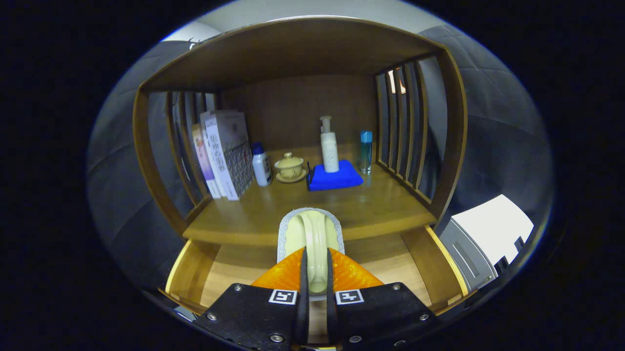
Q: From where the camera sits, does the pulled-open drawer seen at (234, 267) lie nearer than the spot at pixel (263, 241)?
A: Nope
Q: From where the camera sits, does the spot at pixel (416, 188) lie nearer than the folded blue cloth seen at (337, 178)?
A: Yep
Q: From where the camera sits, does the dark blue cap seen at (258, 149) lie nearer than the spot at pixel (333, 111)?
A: Yep
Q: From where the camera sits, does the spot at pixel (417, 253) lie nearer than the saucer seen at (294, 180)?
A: Yep
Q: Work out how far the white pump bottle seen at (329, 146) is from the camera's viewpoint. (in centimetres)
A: Around 44 cm
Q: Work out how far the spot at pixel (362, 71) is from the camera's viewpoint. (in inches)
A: Around 14 in
